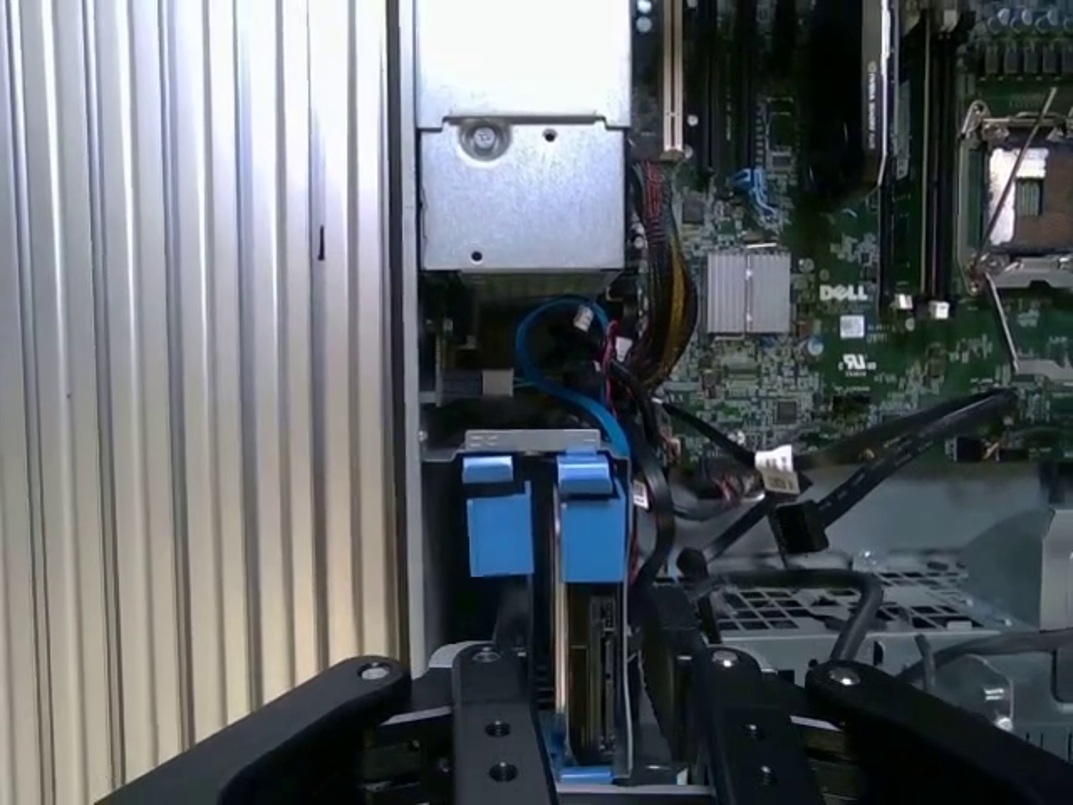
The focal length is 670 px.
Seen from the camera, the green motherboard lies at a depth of 34.3 cm.
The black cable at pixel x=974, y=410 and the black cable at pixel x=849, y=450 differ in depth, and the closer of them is the black cable at pixel x=974, y=410.
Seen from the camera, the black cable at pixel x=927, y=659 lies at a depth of 23.8 cm.
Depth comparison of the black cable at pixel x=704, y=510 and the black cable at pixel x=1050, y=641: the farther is the black cable at pixel x=704, y=510.
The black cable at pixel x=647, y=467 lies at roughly 25.5 cm from the camera.
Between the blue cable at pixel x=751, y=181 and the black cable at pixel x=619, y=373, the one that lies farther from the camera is the blue cable.
